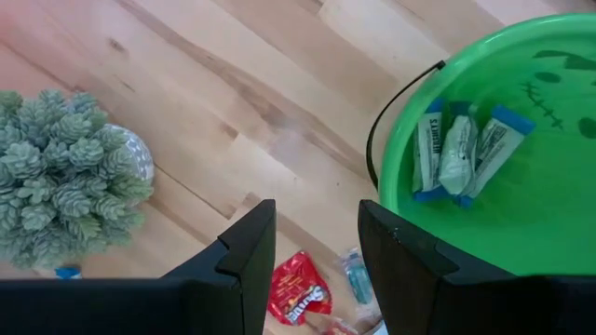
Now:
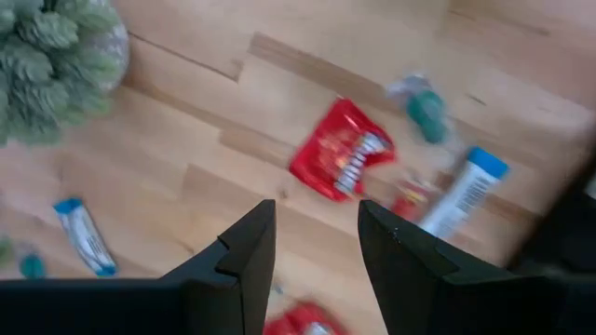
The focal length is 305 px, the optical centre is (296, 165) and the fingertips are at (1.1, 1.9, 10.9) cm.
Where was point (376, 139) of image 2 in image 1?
[320, 289]
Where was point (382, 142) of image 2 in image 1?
[323, 293]
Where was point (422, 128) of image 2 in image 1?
[354, 289]
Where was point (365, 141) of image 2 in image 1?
[311, 290]
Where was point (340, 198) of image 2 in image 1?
[286, 322]
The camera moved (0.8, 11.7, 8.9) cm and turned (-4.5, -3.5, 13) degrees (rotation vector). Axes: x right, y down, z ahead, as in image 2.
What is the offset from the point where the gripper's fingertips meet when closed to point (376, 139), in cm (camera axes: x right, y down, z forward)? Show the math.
Match in image 1: (320, 289)
Lens distortion: small
Corrected for the turn = (320, 289) rotated by (4.5, 3.5, -13) degrees = (362, 253)
Shift in y = 253 - 139 = 114 px
Pixels from centre = 253 - 165 = 88 px
Depth = (focal length * move down - pixels from centre * move ahead) / shift = (305 * 11.7 - 88 * 8.9) / 114 = (3568.5 - 783.2) / 114 = 2785.3 / 114 = 24.4 cm
Right of the camera = (x - centre x) * depth / focal length = (376 - 296) * 24.4 / 305 = 6.4 cm
Down from the camera = (y - centre y) * depth / focal length = (139 - 165) * 24.4 / 305 = -2.1 cm
Offset = (right, down, depth) - fingertips = (6.4, -2.1, 24.4) - (1.1, 1.9, 10.9) = (5.3, -4.0, 13.5) cm
If I closed now, would that point be between the fingertips? no
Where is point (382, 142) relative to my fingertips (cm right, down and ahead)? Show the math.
Match in image 1: (323, 293)
Lens distortion: small
Corrected for the turn = (323, 293) rotated by (4.5, 3.5, -13) degrees = (366, 256)
Shift in y = 256 - 142 = 114 px
Pixels from centre = 256 - 165 = 91 px
Depth = (focal length * move down - pixels from centre * move ahead) / shift = (305 * 11.7 - 91 * 8.9) / 114 = (3568.5 - 809.9) / 114 = 2758.6 / 114 = 24.2 cm
Right of the camera = (x - centre x) * depth / focal length = (382 - 296) * 24.2 / 305 = 6.8 cm
Down from the camera = (y - centre y) * depth / focal length = (142 - 165) * 24.2 / 305 = -1.8 cm
Offset = (right, down, depth) - fingertips = (6.8, -1.8, 24.2) - (1.1, 1.9, 10.9) = (5.7, -3.7, 13.3) cm
If I closed now, would that point be between the fingertips? no
